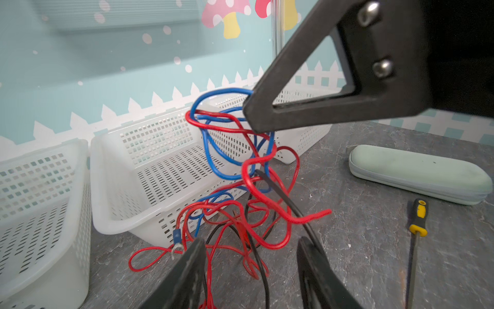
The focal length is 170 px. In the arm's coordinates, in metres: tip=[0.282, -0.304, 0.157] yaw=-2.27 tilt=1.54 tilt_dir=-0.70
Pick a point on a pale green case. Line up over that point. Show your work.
Pale green case: pixel (419, 174)
Going straight down, the gripper lands: below the image
Error right in the image: about 0.266 m
Error up in the image: about 0.164 m
Image right, in the arm's axes = (cos(yaw), sin(yaw)) = (cos(-2.27), sin(-2.27)) = (-0.644, -0.765)
Image up, in the arm's axes = (-sin(yaw), cos(yaw)) = (0.765, -0.644)
Move = error right * image right + error up * image up = 0.266 * (-0.644, -0.765) + 0.164 * (0.765, -0.644) = (-0.046, -0.309) m
New position = tip + move = (0.282, -0.304) + (-0.046, -0.309) = (0.236, -0.613) m
Length of the move = sqrt((-0.046)^2 + (-0.309)^2) = 0.312 m
Already lined up (within 0.02 m)? 0.312 >= 0.02, so no
